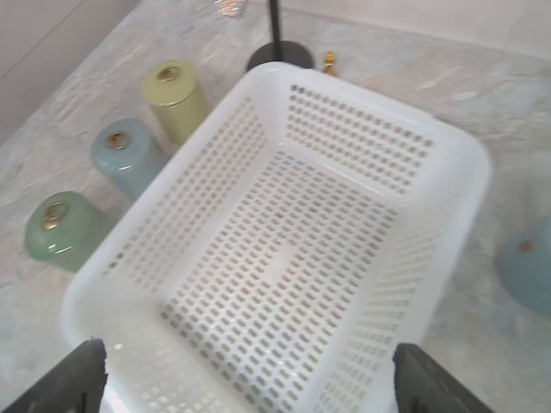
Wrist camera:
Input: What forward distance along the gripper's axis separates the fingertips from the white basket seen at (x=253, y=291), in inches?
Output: approx. 8 inches
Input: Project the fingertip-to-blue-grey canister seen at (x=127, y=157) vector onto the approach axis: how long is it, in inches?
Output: approx. 11 inches
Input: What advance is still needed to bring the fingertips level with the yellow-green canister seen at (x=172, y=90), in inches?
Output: approx. 14 inches
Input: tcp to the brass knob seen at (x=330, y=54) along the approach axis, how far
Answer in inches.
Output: approx. 16 inches
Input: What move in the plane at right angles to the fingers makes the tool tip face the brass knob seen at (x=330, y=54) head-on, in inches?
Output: 5 inches right, then 2 inches up
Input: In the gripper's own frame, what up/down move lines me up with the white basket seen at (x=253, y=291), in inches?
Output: 7 inches down
